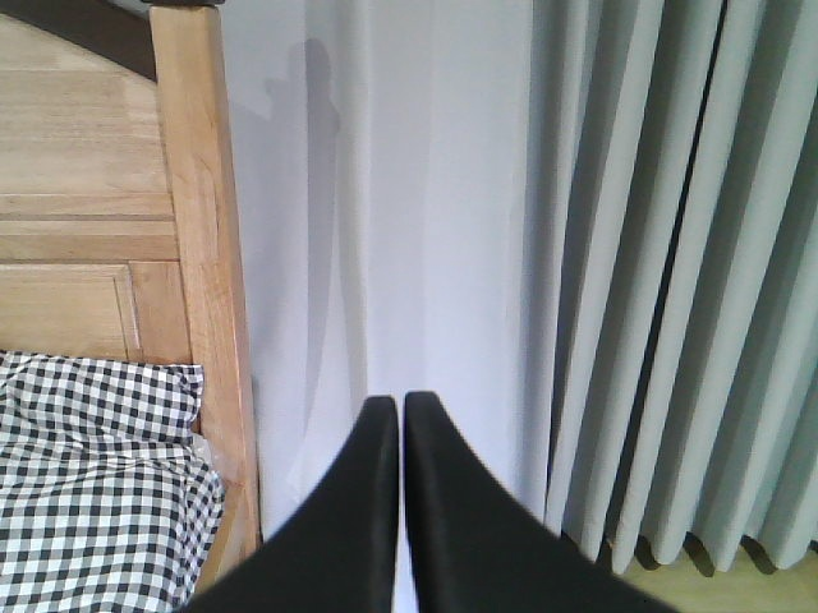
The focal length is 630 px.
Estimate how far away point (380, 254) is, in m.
0.857
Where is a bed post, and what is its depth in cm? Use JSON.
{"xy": [185, 31], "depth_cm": 68.1}
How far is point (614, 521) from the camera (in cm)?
124.6
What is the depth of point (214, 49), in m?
0.711
